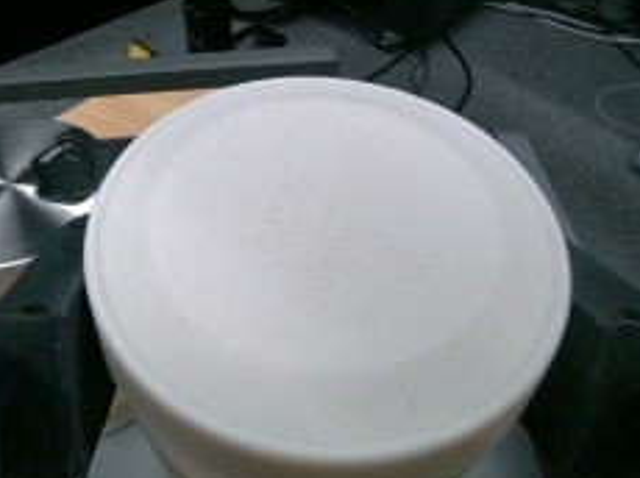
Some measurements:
1. How wide is the white lid at pixel (324, 276) where the fingers would close on it? Roughly is fine.
5 centimeters.
2. The white lid at pixel (324, 276) — depth? Roughly is fine.
7 centimeters.
